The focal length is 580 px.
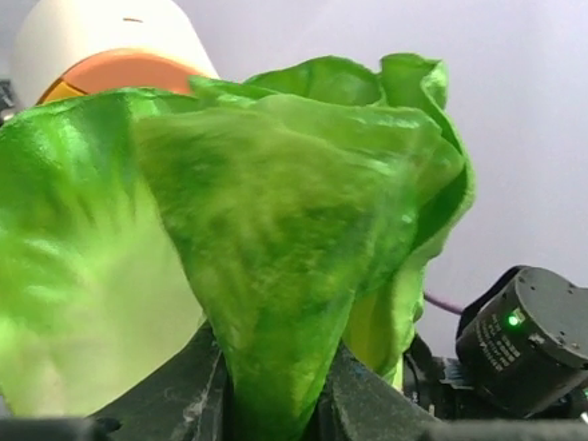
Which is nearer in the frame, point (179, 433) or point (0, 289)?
point (179, 433)

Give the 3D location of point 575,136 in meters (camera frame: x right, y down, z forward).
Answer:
(0.334, -0.099, 0.697)

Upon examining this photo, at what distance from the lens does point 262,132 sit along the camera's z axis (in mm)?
111

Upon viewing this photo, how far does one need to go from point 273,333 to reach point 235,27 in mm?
791

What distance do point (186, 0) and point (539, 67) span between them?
0.492 meters

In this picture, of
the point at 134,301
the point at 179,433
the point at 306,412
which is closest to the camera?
the point at 179,433

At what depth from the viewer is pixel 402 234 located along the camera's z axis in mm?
128

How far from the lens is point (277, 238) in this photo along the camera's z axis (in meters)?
0.101

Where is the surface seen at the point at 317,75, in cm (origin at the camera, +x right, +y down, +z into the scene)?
(0.6, -3.8, 15.5)

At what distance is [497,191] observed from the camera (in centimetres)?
74.1

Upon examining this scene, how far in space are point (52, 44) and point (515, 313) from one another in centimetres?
53.4

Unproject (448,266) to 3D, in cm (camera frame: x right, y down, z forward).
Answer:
(20.8, 6.3, 78.2)

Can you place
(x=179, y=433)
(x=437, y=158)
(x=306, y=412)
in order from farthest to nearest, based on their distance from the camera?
(x=437, y=158) → (x=306, y=412) → (x=179, y=433)

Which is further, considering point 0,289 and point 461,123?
point 461,123

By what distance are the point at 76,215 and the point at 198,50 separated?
54.7 cm

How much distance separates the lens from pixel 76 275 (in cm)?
15.5

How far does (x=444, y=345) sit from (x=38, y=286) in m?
0.717

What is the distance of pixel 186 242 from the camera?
0.107 meters

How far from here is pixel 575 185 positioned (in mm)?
706

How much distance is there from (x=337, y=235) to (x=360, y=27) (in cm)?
71.8

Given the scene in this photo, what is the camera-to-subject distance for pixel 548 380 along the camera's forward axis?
0.265m

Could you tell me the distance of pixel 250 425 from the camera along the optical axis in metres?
0.101

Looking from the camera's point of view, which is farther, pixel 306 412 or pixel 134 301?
pixel 134 301
